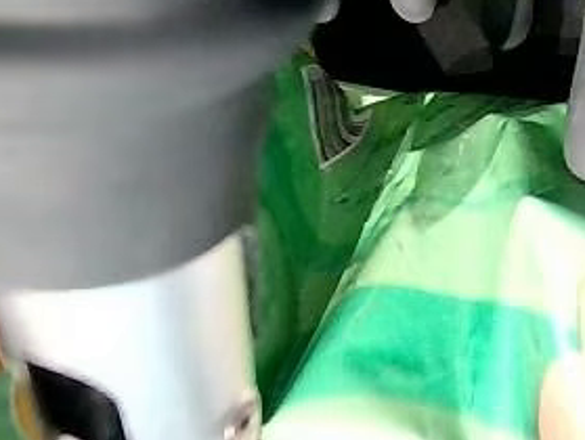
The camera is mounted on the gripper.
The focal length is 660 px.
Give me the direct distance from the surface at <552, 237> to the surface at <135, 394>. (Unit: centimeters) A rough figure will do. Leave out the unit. 6
